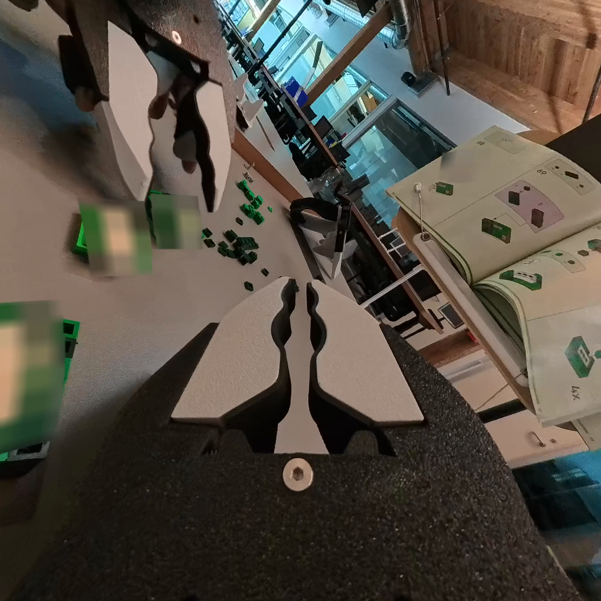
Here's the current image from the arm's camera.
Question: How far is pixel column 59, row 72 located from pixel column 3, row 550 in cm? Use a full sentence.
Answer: The actual distance between pixel column 59, row 72 and pixel column 3, row 550 is close to 30 cm.

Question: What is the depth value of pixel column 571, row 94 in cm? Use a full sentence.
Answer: Looking through the camera, pixel column 571, row 94 is about 304 cm away.

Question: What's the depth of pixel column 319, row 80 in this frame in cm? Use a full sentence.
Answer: Looking through the camera, pixel column 319, row 80 is about 438 cm away.

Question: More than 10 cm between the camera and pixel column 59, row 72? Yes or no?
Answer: Yes.

